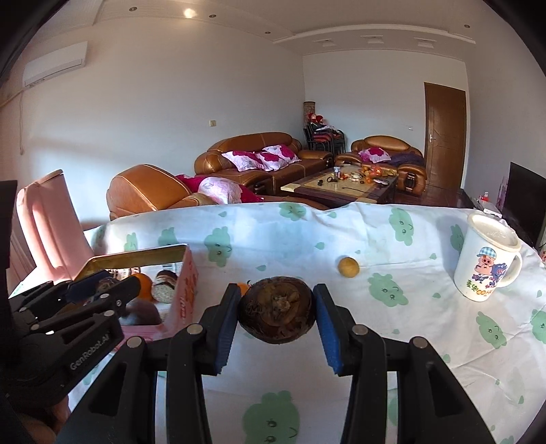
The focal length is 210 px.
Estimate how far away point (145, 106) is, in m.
1.740
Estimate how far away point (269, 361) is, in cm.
17.0
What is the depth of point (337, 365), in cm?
6.1
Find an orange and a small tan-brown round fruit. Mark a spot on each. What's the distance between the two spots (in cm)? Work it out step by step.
Orange: at (145, 279), depth ≈ 23.3 cm
Small tan-brown round fruit: at (347, 265), depth ≈ 26.1 cm
Offset across the image ≈ 26.7 cm
Depth offset = 26.1 − 23.3 = 2.8 cm
Straight-line distance = √(offset across the image² + depth offset²) = √(26.7² + 2.8²) = 26.8 cm
